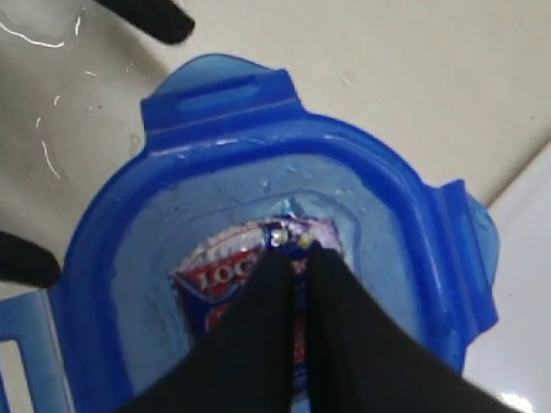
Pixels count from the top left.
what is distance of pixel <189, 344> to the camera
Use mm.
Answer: approximately 128mm
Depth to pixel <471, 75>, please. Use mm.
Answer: approximately 329mm
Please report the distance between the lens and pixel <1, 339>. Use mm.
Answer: approximately 123mm
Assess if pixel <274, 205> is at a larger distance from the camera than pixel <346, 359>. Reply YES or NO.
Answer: YES
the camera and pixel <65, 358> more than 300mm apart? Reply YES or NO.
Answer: NO
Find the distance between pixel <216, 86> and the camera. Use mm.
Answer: approximately 132mm
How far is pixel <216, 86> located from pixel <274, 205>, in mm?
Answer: approximately 29mm
